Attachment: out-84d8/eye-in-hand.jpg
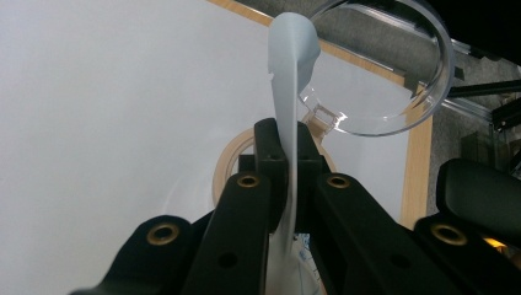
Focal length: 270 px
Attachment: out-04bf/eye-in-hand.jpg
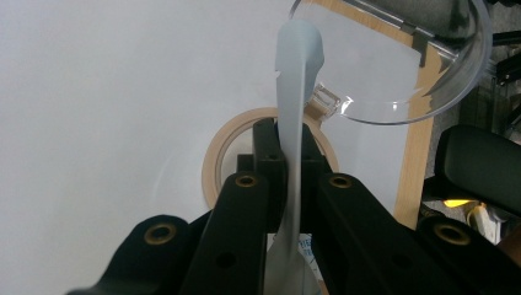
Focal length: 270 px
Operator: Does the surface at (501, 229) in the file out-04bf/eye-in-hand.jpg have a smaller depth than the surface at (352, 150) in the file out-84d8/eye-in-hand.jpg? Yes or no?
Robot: No
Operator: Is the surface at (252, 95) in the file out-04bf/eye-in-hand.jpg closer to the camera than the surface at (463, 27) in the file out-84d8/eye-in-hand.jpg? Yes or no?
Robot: Yes
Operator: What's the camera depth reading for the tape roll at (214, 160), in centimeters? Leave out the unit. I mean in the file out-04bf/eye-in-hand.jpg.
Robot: 15.0
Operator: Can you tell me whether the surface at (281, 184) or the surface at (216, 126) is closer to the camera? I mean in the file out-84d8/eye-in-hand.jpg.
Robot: surface at (281, 184)
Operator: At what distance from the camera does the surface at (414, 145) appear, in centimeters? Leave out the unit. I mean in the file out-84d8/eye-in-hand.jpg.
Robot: 32.6
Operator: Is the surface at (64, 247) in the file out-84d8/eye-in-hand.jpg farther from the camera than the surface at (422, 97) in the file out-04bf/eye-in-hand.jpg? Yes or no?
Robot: Yes
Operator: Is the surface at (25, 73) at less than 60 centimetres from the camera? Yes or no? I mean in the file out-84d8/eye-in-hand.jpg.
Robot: Yes
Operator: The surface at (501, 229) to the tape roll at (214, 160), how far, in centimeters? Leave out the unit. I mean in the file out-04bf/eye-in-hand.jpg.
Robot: 130.8
